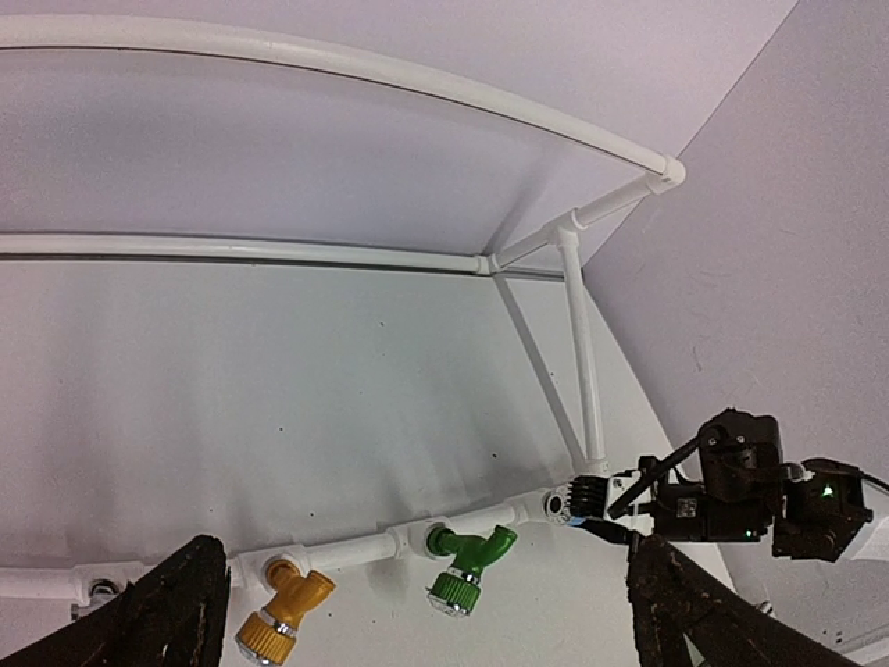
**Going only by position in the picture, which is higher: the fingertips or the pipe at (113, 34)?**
The pipe at (113, 34).

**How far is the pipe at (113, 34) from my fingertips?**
Approximately 0.318 metres.

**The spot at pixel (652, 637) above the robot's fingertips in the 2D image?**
No.

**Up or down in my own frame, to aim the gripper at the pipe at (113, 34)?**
Up.

